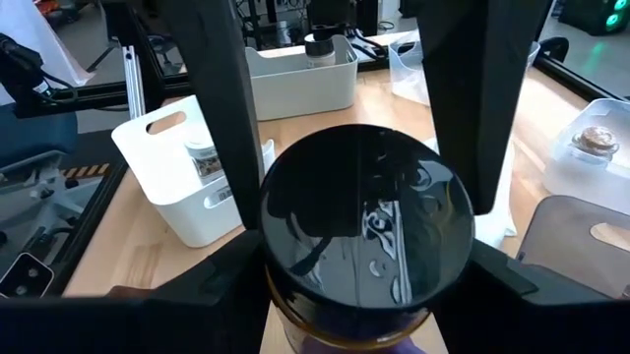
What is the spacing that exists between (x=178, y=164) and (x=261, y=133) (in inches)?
5.33

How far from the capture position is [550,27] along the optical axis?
3.158m

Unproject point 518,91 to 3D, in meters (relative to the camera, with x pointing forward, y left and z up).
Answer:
(0.076, -0.049, 0.020)

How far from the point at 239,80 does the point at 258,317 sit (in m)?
0.058

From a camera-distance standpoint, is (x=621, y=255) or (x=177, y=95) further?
(x=177, y=95)

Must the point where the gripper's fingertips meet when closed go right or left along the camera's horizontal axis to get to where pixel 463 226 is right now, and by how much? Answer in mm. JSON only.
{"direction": "right", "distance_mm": 19}

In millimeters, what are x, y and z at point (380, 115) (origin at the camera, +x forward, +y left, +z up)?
(520, -109, 100)

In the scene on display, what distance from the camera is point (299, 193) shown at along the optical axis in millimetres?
66

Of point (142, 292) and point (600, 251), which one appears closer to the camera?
point (600, 251)

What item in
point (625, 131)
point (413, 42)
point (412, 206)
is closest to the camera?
point (412, 206)

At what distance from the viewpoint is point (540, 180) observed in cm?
38.0

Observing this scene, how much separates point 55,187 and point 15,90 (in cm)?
117.7

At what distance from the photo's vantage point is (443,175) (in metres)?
0.069

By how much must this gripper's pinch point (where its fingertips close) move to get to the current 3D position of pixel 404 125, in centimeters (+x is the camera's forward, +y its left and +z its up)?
(38.5, -13.0, 9.8)

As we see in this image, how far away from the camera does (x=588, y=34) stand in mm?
2883

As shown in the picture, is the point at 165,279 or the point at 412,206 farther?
the point at 165,279

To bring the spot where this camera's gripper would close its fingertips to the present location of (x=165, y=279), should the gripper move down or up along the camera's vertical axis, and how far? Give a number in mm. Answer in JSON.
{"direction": "down", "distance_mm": 89}

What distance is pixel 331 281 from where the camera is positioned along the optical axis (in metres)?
0.055

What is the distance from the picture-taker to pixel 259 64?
2.003ft

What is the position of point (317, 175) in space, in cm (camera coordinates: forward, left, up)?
(6.8, -0.1, 0.0)

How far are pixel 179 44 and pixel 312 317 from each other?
65 millimetres

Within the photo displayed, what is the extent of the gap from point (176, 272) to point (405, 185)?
1.084ft

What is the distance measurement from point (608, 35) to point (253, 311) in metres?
4.012

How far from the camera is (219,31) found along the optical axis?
0.230ft

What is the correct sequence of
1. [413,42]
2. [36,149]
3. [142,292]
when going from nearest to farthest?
[142,292]
[413,42]
[36,149]

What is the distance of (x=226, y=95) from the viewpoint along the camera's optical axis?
72 mm

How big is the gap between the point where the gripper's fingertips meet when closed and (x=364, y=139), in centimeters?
4.5
